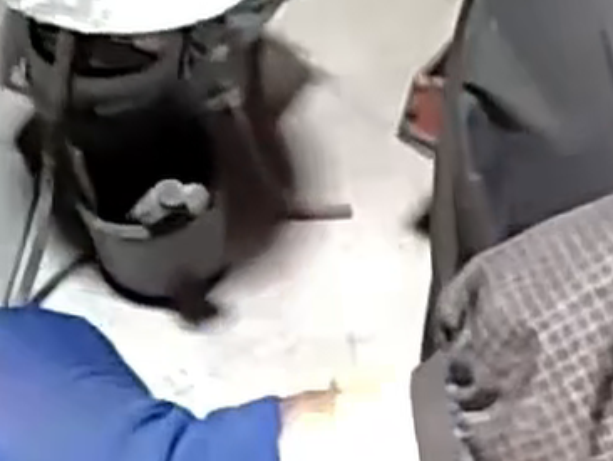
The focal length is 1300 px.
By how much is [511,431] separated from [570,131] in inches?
4.59

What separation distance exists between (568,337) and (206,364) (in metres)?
0.502

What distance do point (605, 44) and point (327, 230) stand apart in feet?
1.581

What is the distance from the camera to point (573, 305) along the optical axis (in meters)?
0.292

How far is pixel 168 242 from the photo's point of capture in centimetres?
74.1

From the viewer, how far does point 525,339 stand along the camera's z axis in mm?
297

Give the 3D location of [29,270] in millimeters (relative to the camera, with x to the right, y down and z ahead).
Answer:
(-168, 24, 779)

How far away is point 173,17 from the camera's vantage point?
59.8 cm

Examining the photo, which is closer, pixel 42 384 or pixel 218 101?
pixel 42 384

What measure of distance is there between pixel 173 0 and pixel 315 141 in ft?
1.058

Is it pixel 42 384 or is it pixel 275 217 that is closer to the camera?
pixel 42 384

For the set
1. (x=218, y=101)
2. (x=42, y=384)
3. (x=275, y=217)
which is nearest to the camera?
(x=42, y=384)

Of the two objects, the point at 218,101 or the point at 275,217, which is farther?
the point at 275,217

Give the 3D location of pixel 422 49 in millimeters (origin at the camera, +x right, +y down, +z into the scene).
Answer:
(87, -137, 1005)

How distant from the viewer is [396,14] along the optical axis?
1008mm

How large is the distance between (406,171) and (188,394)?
0.238m

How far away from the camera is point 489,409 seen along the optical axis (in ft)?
1.019

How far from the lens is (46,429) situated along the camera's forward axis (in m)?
0.316

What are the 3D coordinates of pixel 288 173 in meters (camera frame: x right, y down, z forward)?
(-0.012, -0.037, 0.841)

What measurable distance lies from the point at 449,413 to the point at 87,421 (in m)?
0.089

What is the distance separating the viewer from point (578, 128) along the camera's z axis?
380mm

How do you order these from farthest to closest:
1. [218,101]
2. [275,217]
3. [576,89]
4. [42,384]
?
[275,217] → [218,101] → [576,89] → [42,384]

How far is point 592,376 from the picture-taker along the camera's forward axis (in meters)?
0.290
